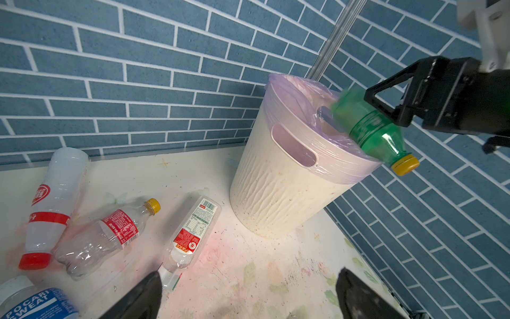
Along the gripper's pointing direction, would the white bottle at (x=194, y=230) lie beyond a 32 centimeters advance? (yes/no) no
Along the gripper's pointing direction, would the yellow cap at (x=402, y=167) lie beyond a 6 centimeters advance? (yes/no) yes
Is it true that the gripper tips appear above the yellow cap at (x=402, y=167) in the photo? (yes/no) no
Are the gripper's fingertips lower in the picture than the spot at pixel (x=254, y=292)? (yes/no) no
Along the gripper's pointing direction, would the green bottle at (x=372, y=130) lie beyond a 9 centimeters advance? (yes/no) yes
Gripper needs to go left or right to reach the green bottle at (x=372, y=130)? right
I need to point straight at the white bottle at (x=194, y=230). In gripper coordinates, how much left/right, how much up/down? left: 10.9 centimeters, down: 17.0 centimeters
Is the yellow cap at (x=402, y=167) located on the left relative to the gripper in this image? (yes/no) no
